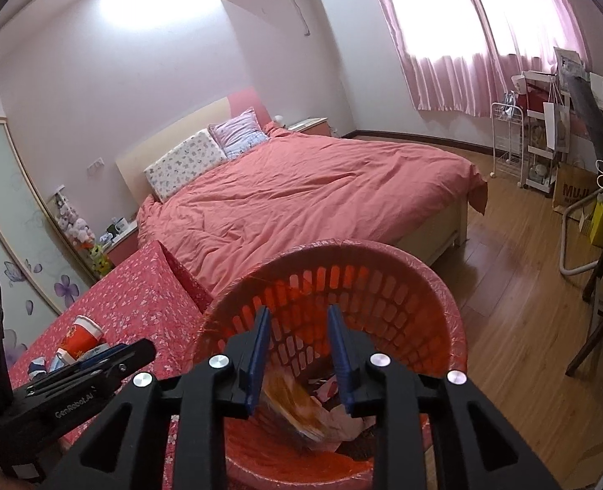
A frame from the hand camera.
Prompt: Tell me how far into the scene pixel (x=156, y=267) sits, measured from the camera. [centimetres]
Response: 40.7

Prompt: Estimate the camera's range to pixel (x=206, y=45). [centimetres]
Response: 172.2

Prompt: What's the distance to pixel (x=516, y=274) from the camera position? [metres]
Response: 0.833

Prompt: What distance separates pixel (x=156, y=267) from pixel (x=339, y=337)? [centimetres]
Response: 41.4

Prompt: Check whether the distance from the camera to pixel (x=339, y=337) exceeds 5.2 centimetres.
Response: Yes.

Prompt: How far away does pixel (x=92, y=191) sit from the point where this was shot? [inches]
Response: 66.3

